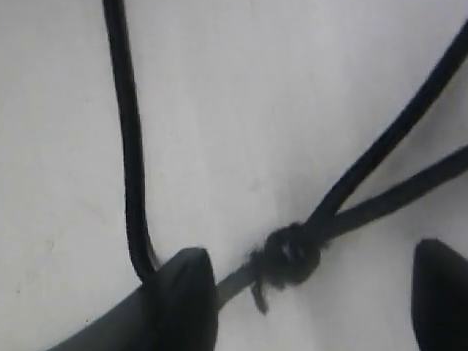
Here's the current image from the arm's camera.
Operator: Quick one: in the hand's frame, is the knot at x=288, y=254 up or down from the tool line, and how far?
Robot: down 1.0 inches
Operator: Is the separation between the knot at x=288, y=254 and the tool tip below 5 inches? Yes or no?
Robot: yes
